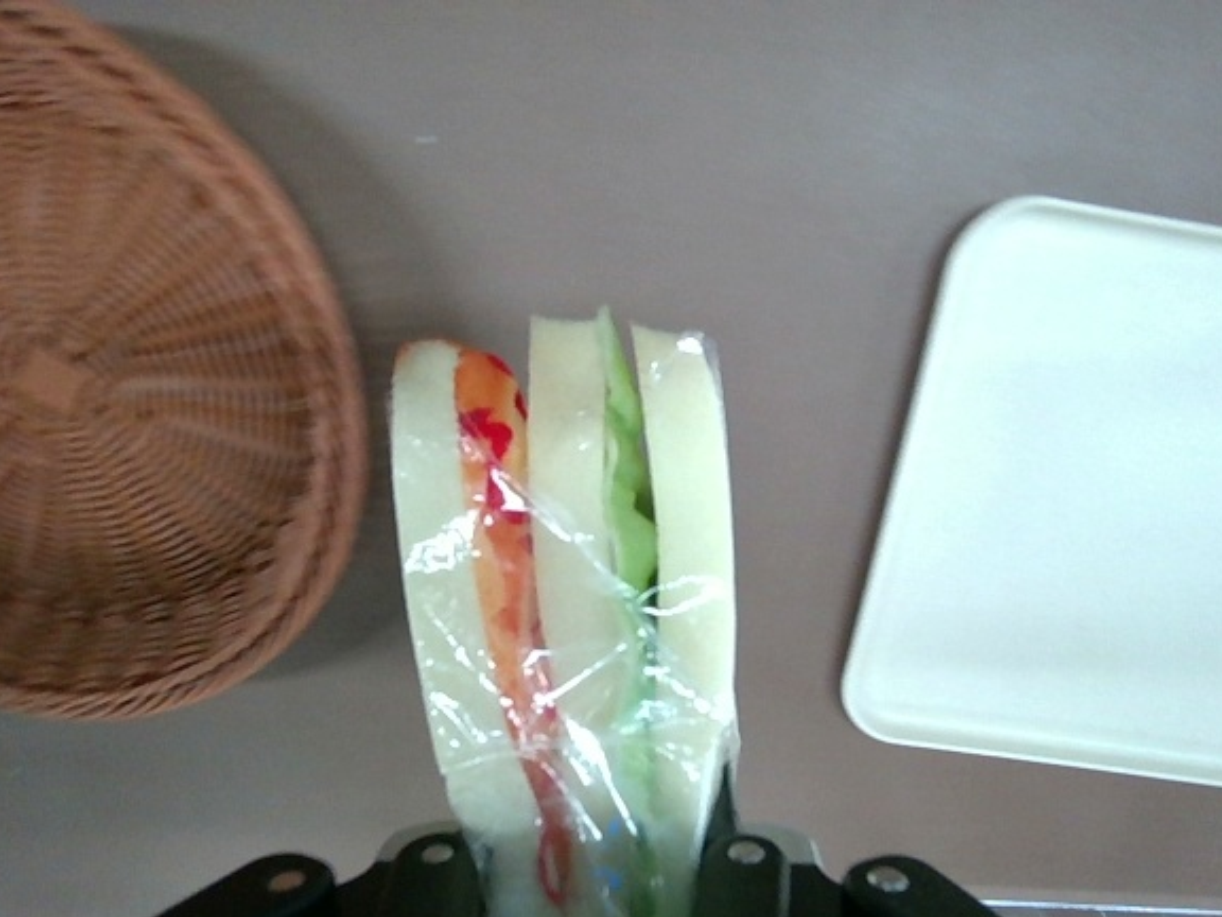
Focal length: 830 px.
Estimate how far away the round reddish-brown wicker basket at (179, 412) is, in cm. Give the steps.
Real size ≈ 25.1 cm
Edges: (180, 85), (180, 703)
Size in pixels = 703 - 85 = 618 px
Distance = focal length × real size / size in pixels = 830 × 25.1 / 618 = 33.7 cm
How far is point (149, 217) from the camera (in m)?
0.331
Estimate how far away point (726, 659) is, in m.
0.116
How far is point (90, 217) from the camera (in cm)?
33.1
